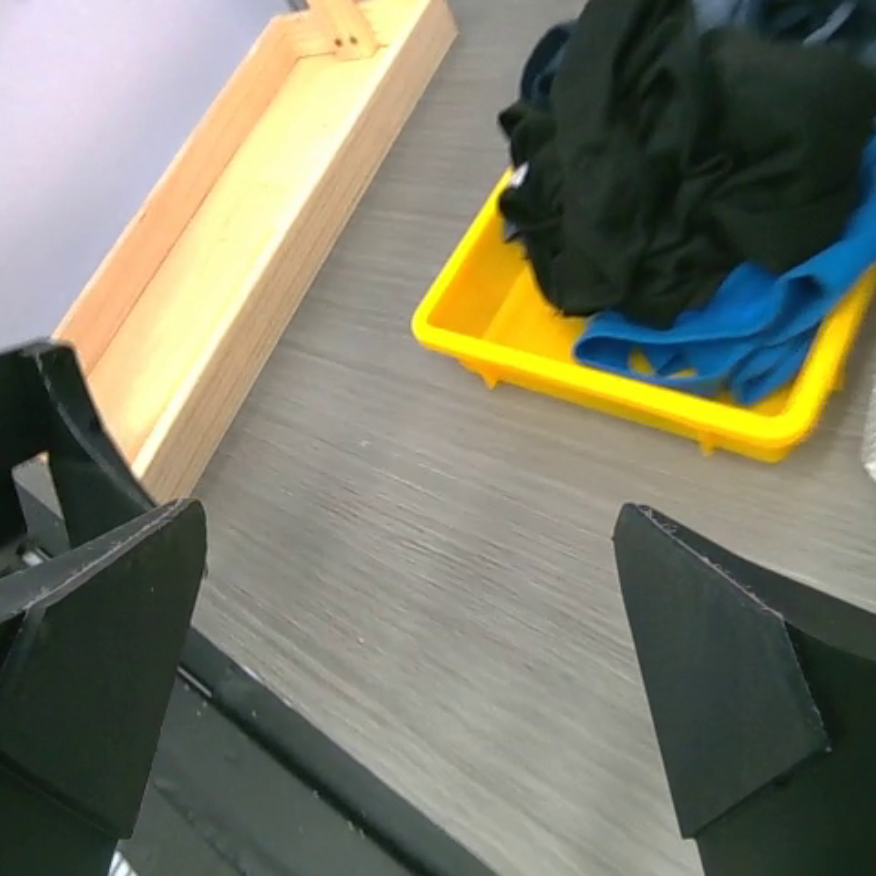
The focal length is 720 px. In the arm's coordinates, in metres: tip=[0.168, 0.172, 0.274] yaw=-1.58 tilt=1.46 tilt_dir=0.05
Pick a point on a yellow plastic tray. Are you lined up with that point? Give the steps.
Yellow plastic tray: at (482, 314)
Going straight down, the gripper lands at: (653, 736)
Error right in the picture ≈ -0.068 m
Error up in the picture ≈ 0.284 m
Picture right, in the arm's axes = (cos(yaw), sin(yaw)) = (cos(-1.58), sin(-1.58)) = (-0.009, -1.000)
Picture up, in the arm's axes = (-sin(yaw), cos(yaw)) = (1.000, -0.009)
Move = error right · picture right + error up · picture up = -0.068 · (-0.009, -1.000) + 0.284 · (1.000, -0.009) = (0.285, 0.065) m
New position = tip + move = (0.168, 0.172) + (0.285, 0.065) = (0.453, 0.237) m
Distance to move = √(0.285² + 0.065²) = 0.292 m
Lined up (within 0.02 m)? 0.292 ≥ 0.02, so no
